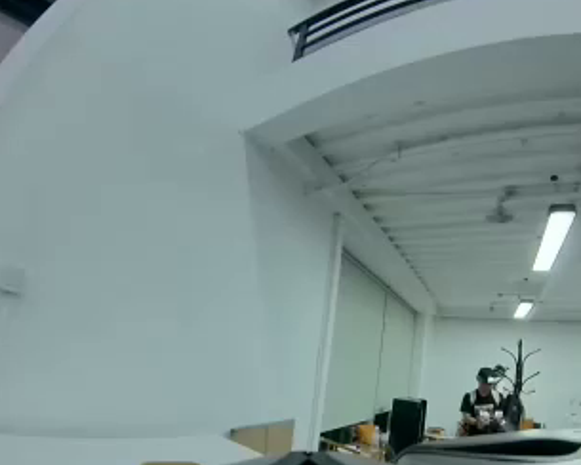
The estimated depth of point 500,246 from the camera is 2.50 m.
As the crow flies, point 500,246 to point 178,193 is 2.86 m.
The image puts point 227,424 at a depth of 1.22 m.
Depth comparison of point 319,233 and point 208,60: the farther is point 319,233.
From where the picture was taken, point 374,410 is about 2.87 m away.
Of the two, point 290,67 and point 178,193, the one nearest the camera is point 178,193.
